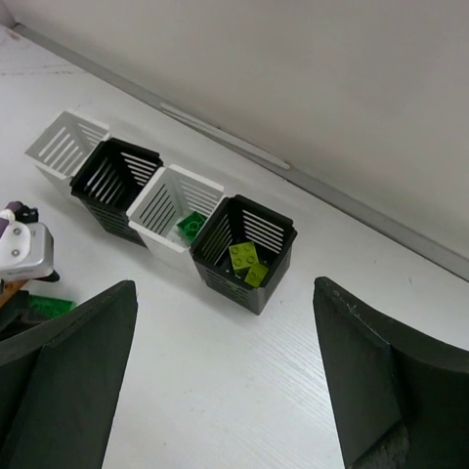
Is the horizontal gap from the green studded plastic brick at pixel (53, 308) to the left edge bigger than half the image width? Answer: no
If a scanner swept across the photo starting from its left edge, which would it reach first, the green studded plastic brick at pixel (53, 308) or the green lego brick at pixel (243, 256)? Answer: the green studded plastic brick
